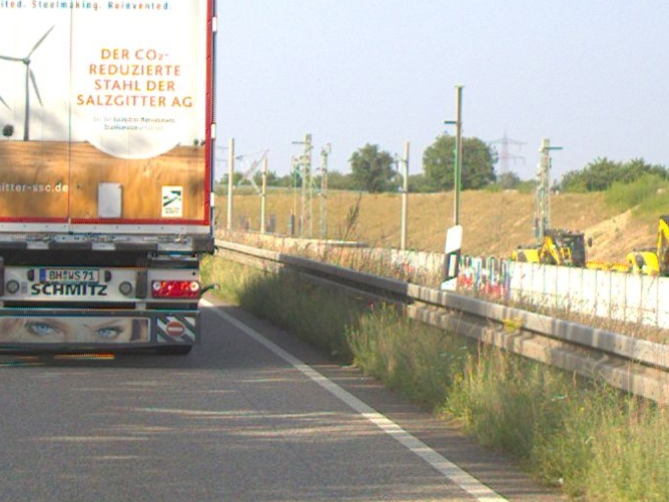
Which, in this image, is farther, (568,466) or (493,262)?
(493,262)

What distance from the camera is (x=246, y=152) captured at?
29.5 m

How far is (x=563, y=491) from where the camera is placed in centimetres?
1804

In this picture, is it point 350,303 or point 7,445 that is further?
point 350,303

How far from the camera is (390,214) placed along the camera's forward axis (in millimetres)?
42846

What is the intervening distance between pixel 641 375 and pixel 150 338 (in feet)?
33.4

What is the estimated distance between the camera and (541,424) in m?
20.2

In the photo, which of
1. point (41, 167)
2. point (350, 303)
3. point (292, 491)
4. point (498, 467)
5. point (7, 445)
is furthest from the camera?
point (350, 303)

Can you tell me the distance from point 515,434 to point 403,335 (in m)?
8.66

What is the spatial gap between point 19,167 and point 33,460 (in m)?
10.00

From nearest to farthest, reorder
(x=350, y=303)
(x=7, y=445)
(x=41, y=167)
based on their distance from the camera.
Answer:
(x=7, y=445), (x=41, y=167), (x=350, y=303)

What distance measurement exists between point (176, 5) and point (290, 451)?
9378 millimetres

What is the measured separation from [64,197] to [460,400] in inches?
221

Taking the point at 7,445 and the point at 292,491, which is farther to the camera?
the point at 7,445

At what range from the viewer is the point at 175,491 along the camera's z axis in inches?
698

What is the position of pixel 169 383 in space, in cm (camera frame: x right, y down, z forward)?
(-133, 106, 2771)

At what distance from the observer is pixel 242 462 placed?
64.7 ft

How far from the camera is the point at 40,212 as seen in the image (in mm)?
29230

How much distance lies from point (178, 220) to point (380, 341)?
318 centimetres

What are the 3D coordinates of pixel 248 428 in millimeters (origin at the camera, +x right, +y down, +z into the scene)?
(-564, 1158, 22565)

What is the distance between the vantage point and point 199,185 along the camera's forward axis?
29.4 m

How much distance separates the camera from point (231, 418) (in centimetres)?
2365

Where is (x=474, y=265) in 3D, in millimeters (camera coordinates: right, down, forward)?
(1170, 117, 28947)
